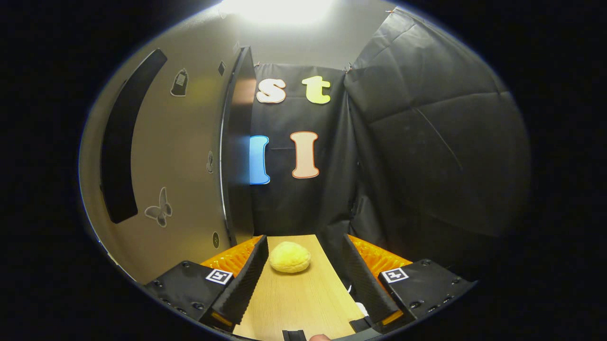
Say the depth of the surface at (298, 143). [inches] 35.7 in.
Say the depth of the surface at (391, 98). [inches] 18.9 in.
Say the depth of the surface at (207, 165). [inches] 10.7 in.
